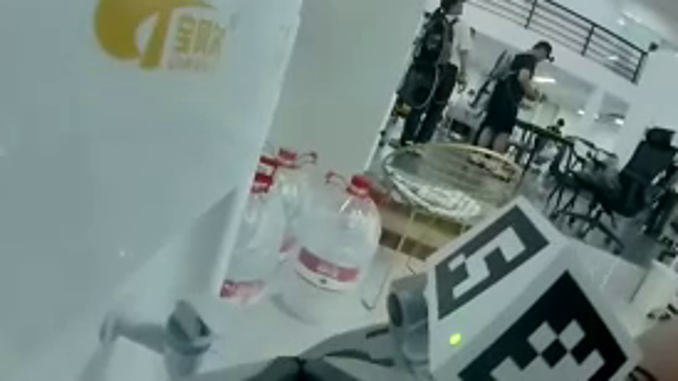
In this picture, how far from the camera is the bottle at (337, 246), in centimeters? approx. 115.4 cm
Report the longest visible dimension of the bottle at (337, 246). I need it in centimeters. approx. 50.4 cm
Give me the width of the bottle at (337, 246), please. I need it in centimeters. approx. 23.4 cm
